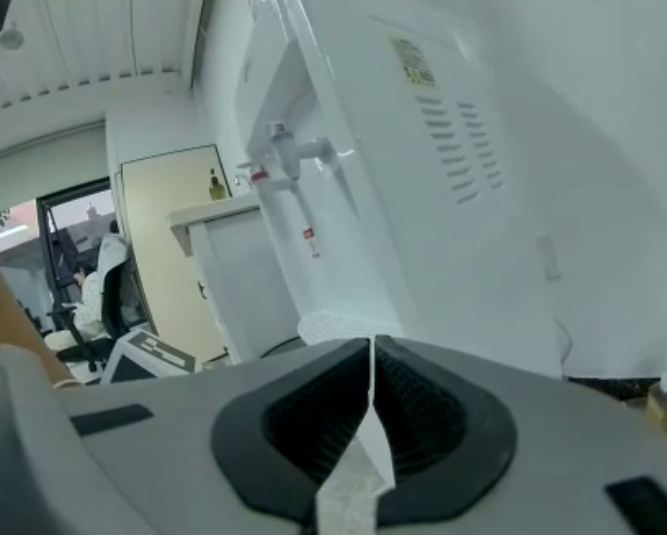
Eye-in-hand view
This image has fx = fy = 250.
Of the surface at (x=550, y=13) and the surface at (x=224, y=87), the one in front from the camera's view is the surface at (x=550, y=13).
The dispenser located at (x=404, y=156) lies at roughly eighteen centimetres from the camera.
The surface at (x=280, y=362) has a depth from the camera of nine centimetres.
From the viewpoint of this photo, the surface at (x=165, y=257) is one hundred sixty-five centimetres away.
